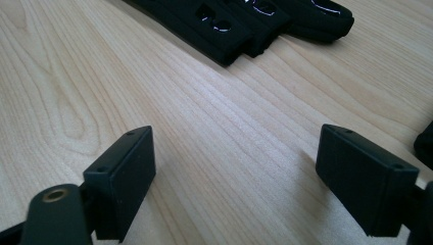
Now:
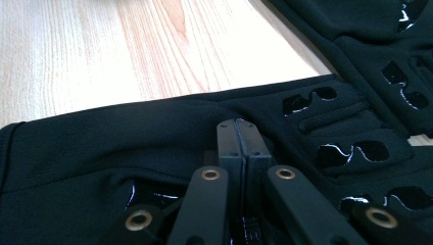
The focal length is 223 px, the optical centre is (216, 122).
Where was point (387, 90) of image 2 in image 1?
[200, 25]
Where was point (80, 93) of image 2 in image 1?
out of view
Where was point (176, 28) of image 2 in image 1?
[16, 25]
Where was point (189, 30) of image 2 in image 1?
[30, 24]
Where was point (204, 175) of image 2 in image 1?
on the gripper
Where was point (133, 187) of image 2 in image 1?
out of view
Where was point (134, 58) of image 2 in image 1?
out of view
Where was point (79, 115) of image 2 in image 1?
out of view
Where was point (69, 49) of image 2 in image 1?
out of view
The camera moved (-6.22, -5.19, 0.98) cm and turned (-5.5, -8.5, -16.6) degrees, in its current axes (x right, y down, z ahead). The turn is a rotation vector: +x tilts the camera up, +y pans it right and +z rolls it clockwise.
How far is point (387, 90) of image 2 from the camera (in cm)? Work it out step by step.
Same point in image 1: (200, 25)
Lens distortion: small
Without the rotation = (200, 25) rotated by (5.5, 8.5, 16.6) degrees = (266, 2)
Parallax in x = 266 - 387 = -121 px
Pixels from centre = 266 - 216 = 50 px
Depth = (focal length * move right - pixels from centre * move ahead) / parallax = (223 * (-6.22) - 50 * 0.98) / (-121) = (-1387.06 - 49) / (-121) = -1436.06 / (-121) = 11.9 cm
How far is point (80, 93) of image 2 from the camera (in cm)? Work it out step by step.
Same point in image 1: out of view, so can't triangulate
Estimated depth ~ 13.3 cm
